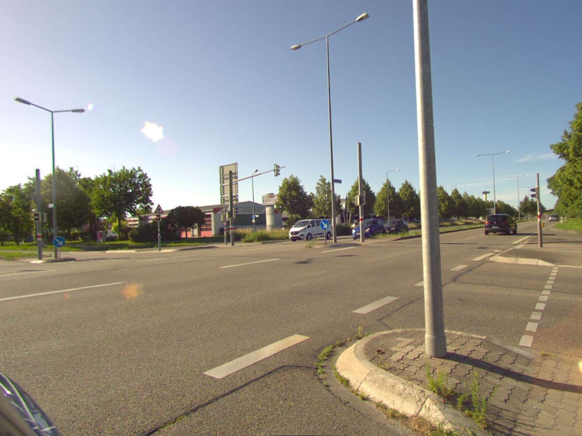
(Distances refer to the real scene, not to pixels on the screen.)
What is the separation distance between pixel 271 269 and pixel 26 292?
6.40m

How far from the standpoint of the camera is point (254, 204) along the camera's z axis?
63.8 meters

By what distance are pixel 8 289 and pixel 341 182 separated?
16004 mm

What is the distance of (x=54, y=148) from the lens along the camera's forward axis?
2156cm

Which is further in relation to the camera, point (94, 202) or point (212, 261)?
point (94, 202)

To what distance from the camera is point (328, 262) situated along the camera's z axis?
13.2 metres

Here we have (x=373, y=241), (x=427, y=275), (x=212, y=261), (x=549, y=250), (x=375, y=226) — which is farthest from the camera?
(x=375, y=226)

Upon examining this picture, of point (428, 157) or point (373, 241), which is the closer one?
point (428, 157)

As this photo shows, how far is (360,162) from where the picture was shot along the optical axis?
23.0 m

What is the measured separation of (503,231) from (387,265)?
1984 cm

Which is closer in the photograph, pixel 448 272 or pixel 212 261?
pixel 448 272

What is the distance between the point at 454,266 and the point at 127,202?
4772cm

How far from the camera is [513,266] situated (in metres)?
10.8

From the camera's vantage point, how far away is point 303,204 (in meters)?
49.2

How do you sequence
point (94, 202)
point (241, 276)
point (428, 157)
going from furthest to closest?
point (94, 202)
point (241, 276)
point (428, 157)

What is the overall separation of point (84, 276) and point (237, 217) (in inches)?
778

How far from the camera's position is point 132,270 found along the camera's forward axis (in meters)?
12.7

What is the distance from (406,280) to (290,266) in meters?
4.60

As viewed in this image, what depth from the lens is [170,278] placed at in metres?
10.7

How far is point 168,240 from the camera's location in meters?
47.8

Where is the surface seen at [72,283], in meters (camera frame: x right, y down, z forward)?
(-5.96, 1.74, 10.21)

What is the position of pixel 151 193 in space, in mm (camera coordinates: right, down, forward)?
(-20734, -3517, 55250)

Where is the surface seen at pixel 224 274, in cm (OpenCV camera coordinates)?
(-202, 167, 1115)
